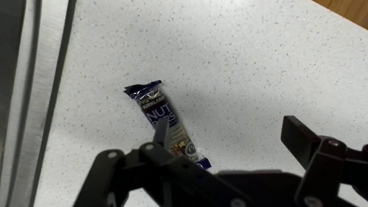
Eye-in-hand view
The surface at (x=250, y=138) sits thirty-two centimetres from the camera.
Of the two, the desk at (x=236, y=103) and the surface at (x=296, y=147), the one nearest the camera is the surface at (x=296, y=147).
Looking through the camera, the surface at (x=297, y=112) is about thirty-one centimetres away.
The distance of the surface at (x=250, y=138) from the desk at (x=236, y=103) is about six centimetres.
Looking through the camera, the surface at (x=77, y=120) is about twenty-eight centimetres away.
